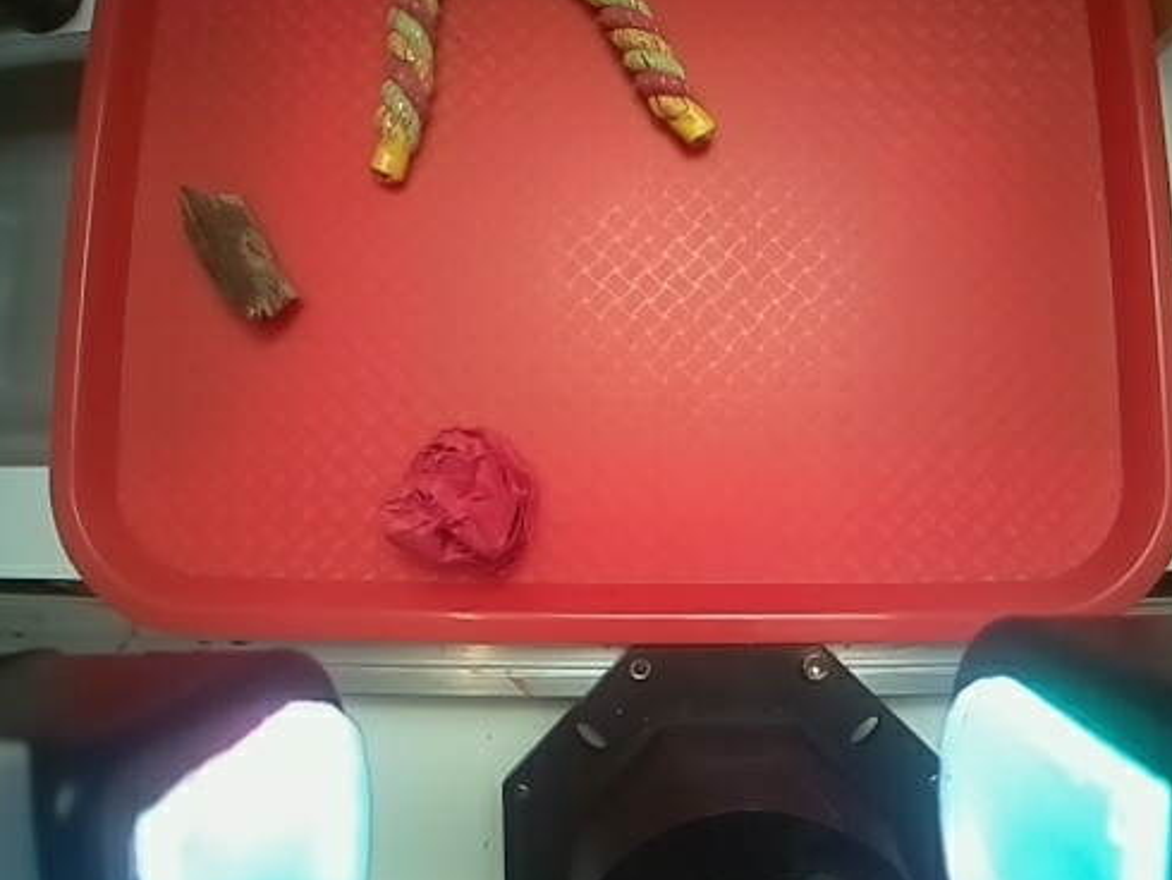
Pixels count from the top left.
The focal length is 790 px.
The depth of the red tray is 29 cm.
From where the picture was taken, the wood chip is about 29 cm away.
